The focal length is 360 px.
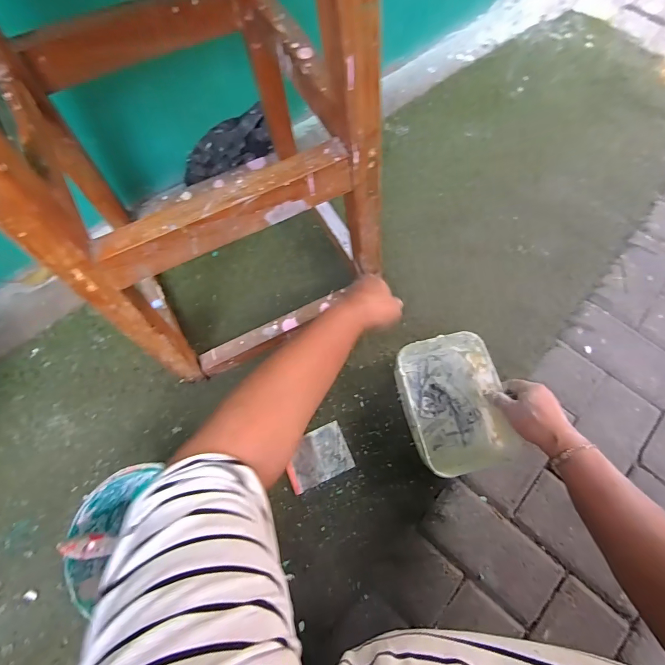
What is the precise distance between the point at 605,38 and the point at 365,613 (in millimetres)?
1404

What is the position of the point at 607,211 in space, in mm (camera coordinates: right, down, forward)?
(585, -257, 766)

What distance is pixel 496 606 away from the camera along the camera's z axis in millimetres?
541

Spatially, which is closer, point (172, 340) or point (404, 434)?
point (172, 340)

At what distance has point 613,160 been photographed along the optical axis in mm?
774

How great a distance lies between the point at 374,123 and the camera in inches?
12.45

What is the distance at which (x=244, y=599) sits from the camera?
0.616 ft

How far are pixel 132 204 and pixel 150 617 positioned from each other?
0.711 meters

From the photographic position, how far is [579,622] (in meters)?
0.535

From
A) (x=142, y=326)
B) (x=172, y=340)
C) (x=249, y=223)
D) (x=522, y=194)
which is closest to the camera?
(x=249, y=223)

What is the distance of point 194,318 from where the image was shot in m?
0.650

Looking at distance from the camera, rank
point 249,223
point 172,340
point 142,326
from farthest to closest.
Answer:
1. point 172,340
2. point 142,326
3. point 249,223

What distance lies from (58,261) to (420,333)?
1.770 feet

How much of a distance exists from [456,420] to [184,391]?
18.25 inches

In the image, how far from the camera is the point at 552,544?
0.567m

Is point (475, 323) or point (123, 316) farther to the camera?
point (475, 323)

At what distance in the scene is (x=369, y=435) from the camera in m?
0.603

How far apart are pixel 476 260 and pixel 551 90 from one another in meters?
0.538

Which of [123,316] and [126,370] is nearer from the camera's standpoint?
[123,316]

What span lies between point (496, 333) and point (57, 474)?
777mm

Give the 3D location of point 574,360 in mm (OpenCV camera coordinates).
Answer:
(434, 49, 646)

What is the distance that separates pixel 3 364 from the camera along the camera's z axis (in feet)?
2.090

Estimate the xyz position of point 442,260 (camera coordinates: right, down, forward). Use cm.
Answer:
(21.2, -13.9, 69.3)
